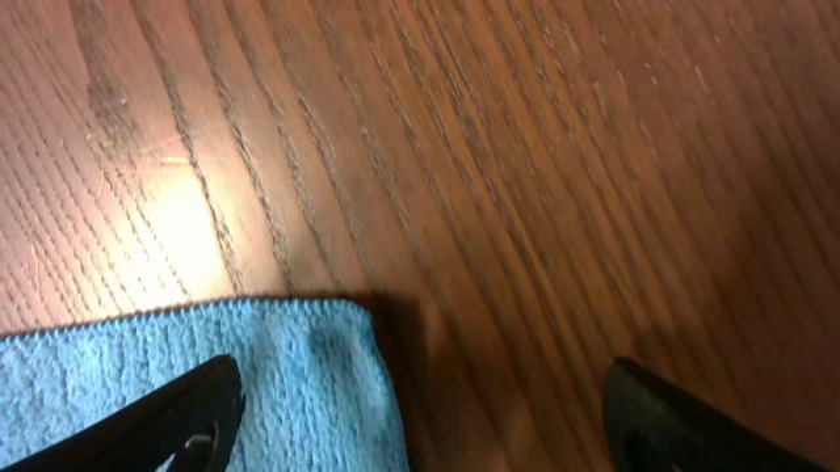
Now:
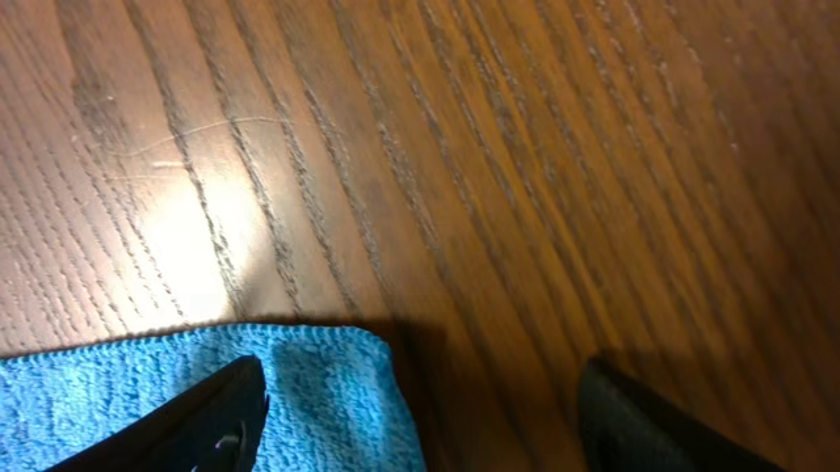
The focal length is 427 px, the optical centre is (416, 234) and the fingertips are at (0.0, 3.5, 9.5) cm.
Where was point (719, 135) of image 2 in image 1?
[641, 142]
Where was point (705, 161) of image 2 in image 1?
[630, 163]
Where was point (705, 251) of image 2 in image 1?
[630, 235]
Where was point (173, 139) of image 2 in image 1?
[180, 139]
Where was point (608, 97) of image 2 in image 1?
[553, 109]
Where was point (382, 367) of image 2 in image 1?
[365, 333]
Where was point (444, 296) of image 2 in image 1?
[417, 275]
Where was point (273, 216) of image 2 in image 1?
[269, 207]
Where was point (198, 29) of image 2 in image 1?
[204, 44]
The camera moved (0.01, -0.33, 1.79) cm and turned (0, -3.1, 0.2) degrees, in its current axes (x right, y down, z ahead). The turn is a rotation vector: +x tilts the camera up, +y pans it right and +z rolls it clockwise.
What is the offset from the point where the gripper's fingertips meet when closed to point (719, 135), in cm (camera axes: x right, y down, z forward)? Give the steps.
In image 1: (641, 142)
Lens distortion: small
Corrected for the turn = (641, 142) rotated by (0, 3.1, -0.2) degrees = (671, 138)
Disparity in x = 671 - 719 = -48 px
Pixels from centre = 671 - 416 = 255 px
Depth = (focal length * move right - pixels from centre * move ahead) / disparity = (427 * 0.01 - 255 * 1.79) / (-48) = (4.27 - 456.45) / (-48) = -452.18 / (-48) = 9.4 cm
Right of the camera = (x - centre x) * depth / focal length = (719 - 416) * 9.4 / 427 = 6.7 cm
Down from the camera = (y - centre y) * depth / focal length = (135 - 234) * 9.4 / 427 = -2.2 cm
From the fingertips = (right, down, depth) - fingertips = (6.7, -2.2, 9.4) - (0.0, 3.5, 9.5) = (6.7, -5.7, -0.1) cm
Between the fingers? no
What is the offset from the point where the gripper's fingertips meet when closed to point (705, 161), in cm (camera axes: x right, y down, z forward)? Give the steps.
In image 1: (630, 163)
Lens distortion: small
Corrected for the turn = (630, 163) rotated by (0, 3.1, -0.2) degrees = (659, 160)
Disparity in x = 659 - 705 = -46 px
Pixels from centre = 659 - 416 = 243 px
Depth = (focal length * move right - pixels from centre * move ahead) / disparity = (427 * 0.01 - 243 * 1.79) / (-46) = (4.27 - 434.97) / (-46) = -430.7 / (-46) = 9.4 cm
Right of the camera = (x - centre x) * depth / focal length = (705 - 416) * 9.4 / 427 = 6.4 cm
Down from the camera = (y - centre y) * depth / focal length = (161 - 234) * 9.4 / 427 = -1.6 cm
From the fingertips = (right, down, depth) - fingertips = (6.4, -1.6, 9.4) - (0.0, 3.5, 9.5) = (6.4, -5.1, -0.1) cm
Between the fingers? no
